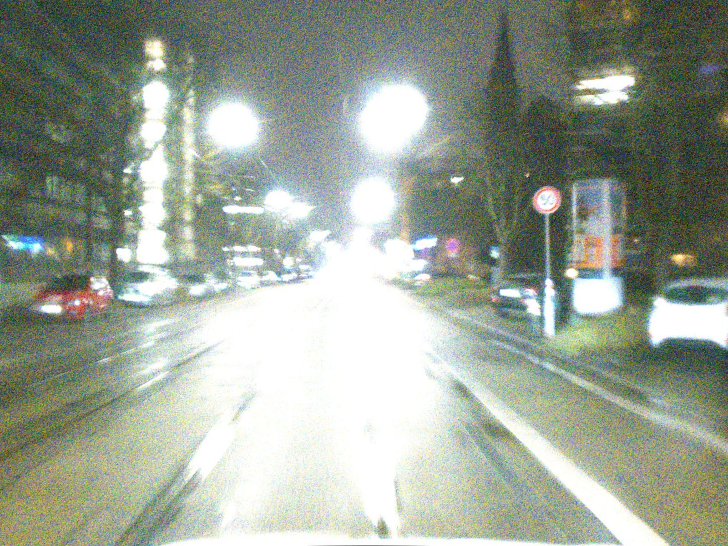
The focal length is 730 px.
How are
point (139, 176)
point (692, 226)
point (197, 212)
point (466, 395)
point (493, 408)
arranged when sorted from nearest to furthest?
1. point (493, 408)
2. point (466, 395)
3. point (692, 226)
4. point (139, 176)
5. point (197, 212)

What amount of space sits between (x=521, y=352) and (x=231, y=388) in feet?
22.8

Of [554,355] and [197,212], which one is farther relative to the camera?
[197,212]

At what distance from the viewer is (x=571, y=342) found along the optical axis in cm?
1453

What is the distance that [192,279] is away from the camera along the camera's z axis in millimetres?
41857

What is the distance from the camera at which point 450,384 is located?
32.8 ft

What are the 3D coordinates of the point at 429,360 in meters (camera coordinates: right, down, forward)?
(1.11, 1.42, 12.48)

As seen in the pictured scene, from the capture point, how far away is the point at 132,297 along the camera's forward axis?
31.2m

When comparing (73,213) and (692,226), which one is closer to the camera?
(692,226)

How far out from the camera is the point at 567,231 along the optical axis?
17686 mm

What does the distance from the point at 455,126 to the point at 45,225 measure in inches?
1165

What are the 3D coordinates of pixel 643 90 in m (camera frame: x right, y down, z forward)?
(6.43, -3.99, 16.85)

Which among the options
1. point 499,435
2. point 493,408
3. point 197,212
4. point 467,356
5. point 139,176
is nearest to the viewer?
point 499,435

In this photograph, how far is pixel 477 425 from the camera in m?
7.37

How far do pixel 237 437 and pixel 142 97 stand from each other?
2576 cm

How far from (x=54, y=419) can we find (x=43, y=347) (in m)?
7.65

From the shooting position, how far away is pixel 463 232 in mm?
34104

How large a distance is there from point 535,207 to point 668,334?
559 centimetres

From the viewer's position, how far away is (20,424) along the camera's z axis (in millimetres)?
7142

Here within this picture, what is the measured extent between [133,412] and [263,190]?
2059 inches

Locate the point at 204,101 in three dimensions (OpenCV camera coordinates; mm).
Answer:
(-6035, -6178, 27761)

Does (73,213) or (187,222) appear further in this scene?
(73,213)

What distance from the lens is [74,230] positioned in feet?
180
